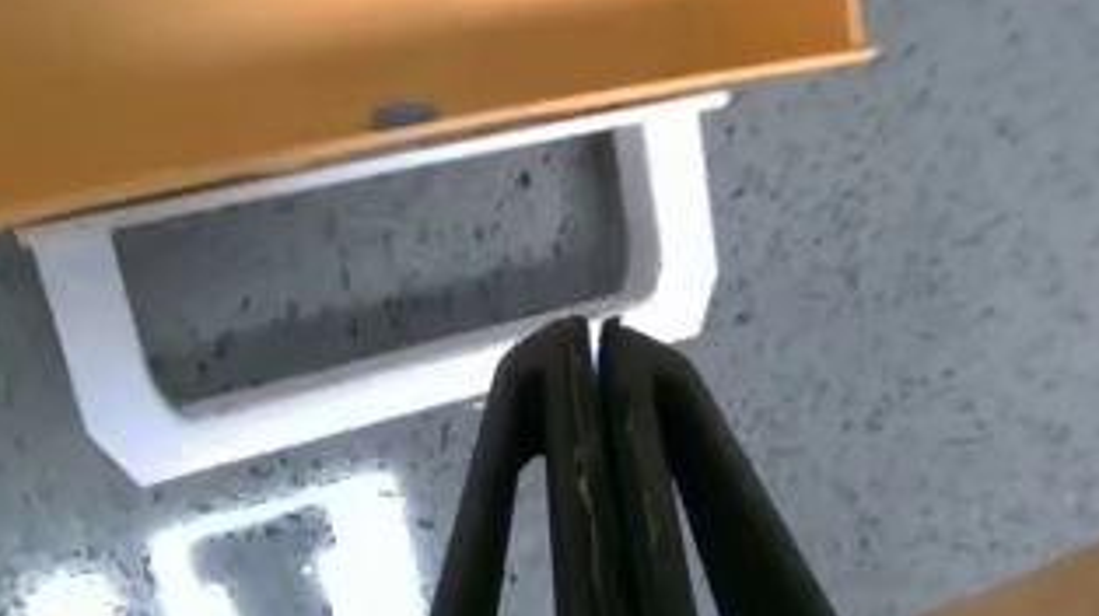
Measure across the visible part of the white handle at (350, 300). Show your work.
Actual span ~ 14.5 cm
Endpoints: (66, 361), (710, 224)
Span in the image = sqrt((710 - 66)**2 + (361 - 224)**2) = 658 px
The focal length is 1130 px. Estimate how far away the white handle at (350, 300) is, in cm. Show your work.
Distance from the camera = focal length * actual span / span in the image = 1130 * 14.5 / 658 = 24.9 cm
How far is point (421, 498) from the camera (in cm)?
28.5
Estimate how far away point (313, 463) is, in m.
0.274
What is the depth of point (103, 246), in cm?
21.7
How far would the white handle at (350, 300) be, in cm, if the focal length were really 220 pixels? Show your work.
Distance from the camera = focal length * actual span / span in the image = 220 * 14.5 / 658 = 4.8 cm
